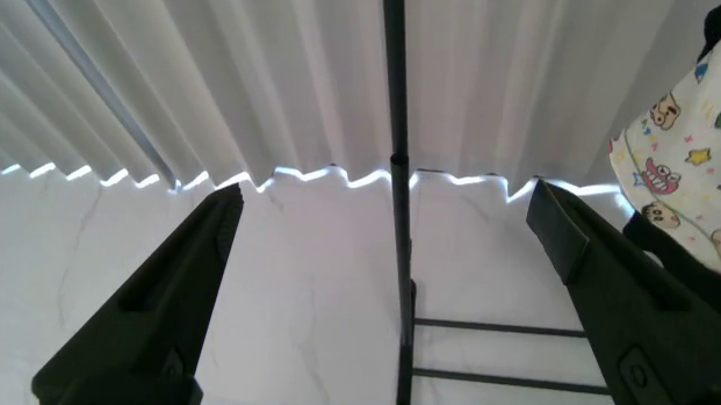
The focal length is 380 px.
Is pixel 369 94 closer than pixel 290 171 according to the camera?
Yes

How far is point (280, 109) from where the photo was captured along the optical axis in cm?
133.5

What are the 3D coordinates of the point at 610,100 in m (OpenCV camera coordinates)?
(0.748, -0.307, 1.131)

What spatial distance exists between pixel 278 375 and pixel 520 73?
44.05 inches

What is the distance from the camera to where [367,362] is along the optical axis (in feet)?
3.484

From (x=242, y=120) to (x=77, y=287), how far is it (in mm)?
813

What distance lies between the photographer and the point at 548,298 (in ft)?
3.705

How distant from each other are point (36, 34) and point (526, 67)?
1425 mm

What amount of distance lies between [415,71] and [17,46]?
47.86 inches

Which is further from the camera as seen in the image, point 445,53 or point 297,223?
point 297,223

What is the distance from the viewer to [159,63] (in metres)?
1.127

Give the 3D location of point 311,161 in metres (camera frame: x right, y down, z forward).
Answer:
(-0.198, -0.165, 1.538)

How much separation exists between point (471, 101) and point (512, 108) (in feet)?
0.420

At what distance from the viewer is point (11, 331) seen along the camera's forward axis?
1.194 m

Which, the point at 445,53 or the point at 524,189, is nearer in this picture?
the point at 445,53

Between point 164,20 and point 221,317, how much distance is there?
883 mm

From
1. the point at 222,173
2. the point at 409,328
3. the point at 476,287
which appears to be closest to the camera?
the point at 409,328

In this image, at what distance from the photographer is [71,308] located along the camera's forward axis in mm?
1233

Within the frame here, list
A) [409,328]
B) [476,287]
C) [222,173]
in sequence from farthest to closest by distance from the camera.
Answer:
[222,173], [476,287], [409,328]

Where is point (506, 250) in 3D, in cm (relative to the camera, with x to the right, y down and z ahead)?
(48.3, 15.8, 124.9)

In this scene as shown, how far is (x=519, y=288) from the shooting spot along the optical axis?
1.160m

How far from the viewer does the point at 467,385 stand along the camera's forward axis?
1002 millimetres

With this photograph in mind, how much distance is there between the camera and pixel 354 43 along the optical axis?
42.53 inches
